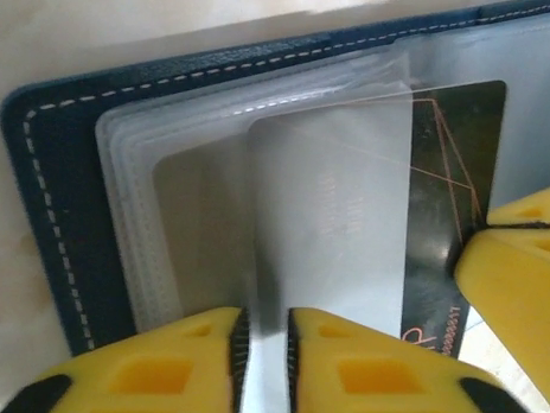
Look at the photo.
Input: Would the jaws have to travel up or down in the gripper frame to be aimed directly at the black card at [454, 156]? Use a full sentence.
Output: In the end effector's frame, pointing straight at the black card at [454, 156] requires the gripper to move up.
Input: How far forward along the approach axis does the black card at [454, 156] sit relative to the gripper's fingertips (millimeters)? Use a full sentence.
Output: Depth-wise, along the approach, the black card at [454, 156] lies in front of the fingers by 19 millimeters.
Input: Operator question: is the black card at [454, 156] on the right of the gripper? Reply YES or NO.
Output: YES
